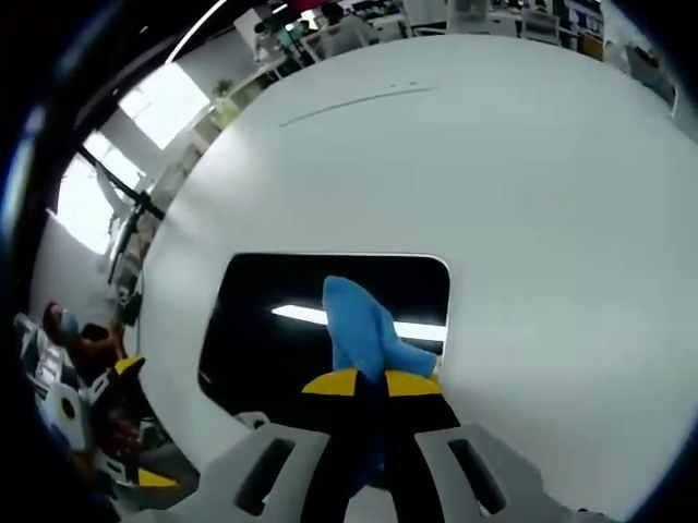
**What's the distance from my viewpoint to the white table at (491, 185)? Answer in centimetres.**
~16.1cm

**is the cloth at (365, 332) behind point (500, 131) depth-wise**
no

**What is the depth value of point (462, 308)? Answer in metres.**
~0.134m

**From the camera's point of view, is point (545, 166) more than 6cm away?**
yes

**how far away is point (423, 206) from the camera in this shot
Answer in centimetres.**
~17.7cm

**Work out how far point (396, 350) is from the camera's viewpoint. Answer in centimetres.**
~11.4cm

